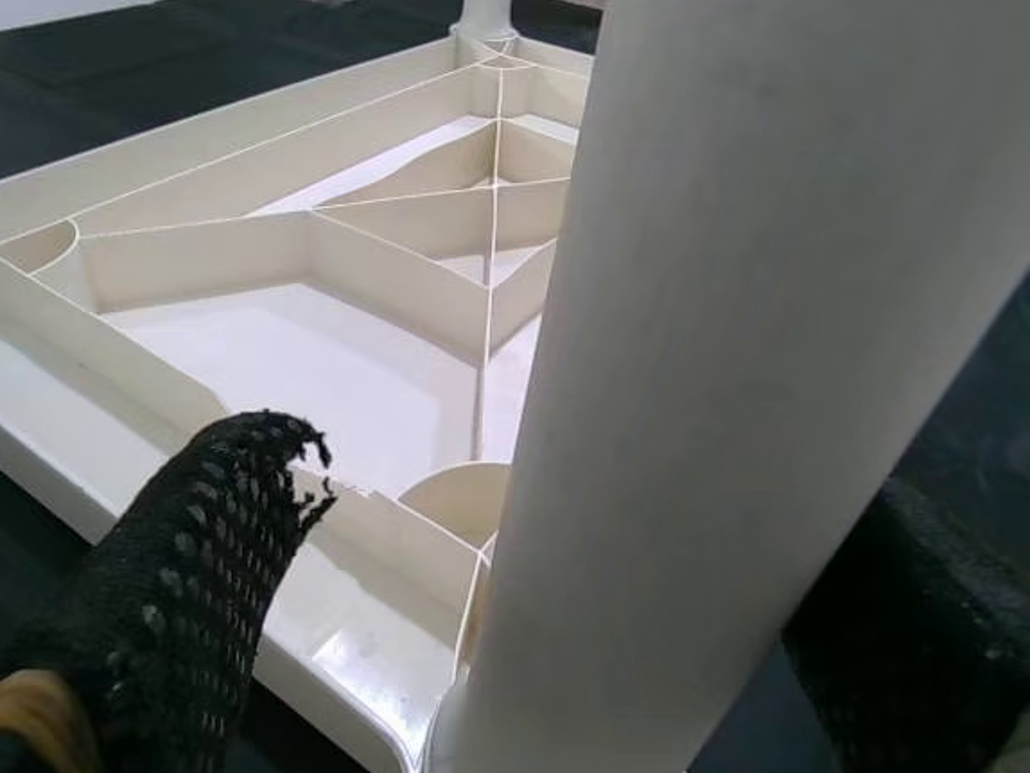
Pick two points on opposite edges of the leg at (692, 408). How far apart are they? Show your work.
True span ≈ 3.3 cm
Opposite edges: (532, 370), (898, 459)
Span in pixels = √((898 - 532)² + (459 - 370)²) = 377 px
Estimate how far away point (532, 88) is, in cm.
47.7
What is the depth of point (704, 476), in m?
0.061
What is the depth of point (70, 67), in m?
0.519
